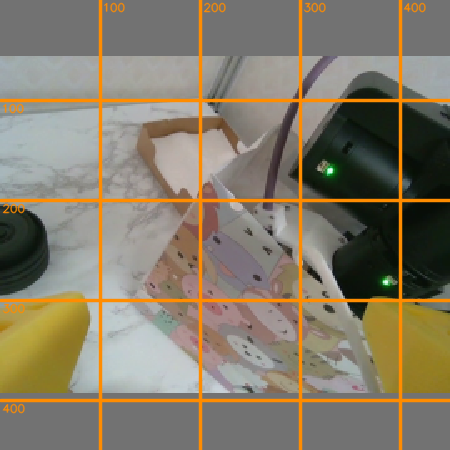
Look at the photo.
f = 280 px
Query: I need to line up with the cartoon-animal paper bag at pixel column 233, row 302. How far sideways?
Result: Best guess: 0.5 centimeters right.
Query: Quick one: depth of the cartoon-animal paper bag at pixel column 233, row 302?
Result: Roughly 22.5 centimeters.
